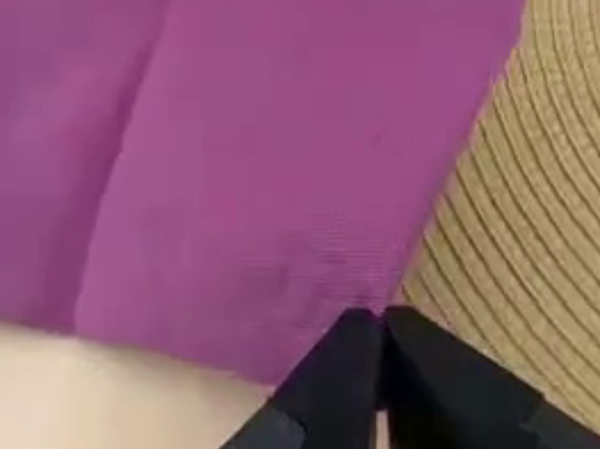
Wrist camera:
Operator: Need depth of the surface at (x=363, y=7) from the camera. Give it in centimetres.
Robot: 20.1 cm
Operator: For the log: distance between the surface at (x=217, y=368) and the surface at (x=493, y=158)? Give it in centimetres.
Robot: 8.9 cm
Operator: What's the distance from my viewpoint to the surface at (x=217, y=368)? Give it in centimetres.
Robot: 18.0 cm
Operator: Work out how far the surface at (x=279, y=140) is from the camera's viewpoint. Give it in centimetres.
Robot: 19.3 cm
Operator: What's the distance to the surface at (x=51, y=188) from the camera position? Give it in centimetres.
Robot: 20.5 cm
